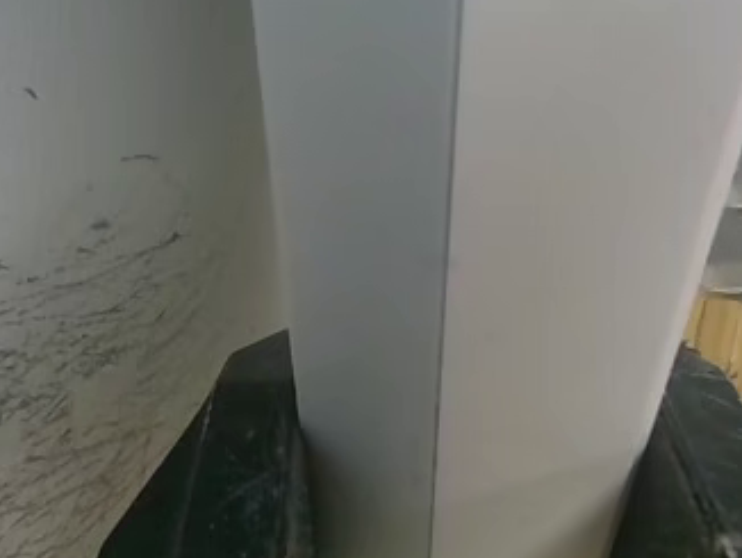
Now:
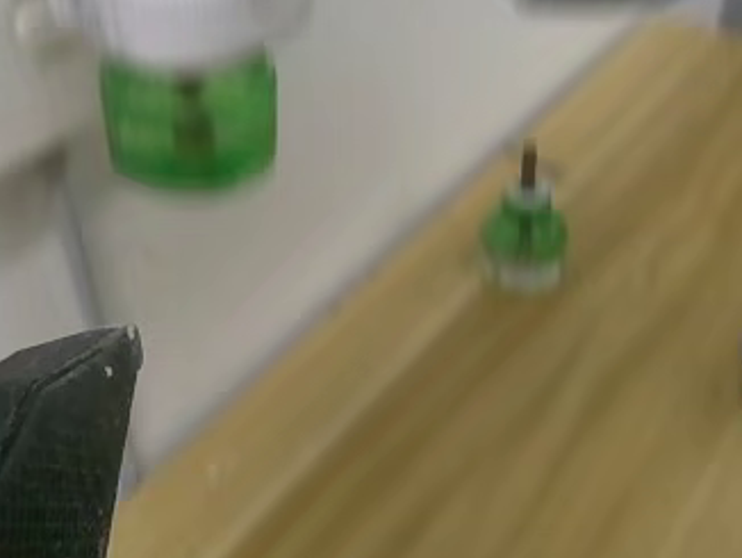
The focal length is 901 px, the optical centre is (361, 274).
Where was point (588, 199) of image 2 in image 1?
hidden
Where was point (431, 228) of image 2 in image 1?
hidden
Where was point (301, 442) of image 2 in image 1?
out of view
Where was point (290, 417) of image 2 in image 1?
out of view
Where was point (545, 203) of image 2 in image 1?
hidden
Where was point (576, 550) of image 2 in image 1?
out of view
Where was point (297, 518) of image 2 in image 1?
out of view
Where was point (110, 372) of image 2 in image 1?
on the gripper
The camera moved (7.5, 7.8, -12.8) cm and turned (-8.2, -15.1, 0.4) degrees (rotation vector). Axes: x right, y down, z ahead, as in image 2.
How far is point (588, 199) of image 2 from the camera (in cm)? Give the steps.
Match in image 1: hidden, so can't triangulate
Estimated depth ≈ 51.5 cm
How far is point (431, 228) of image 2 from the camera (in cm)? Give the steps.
Match in image 1: hidden, so can't triangulate
Estimated depth ≈ 50.5 cm
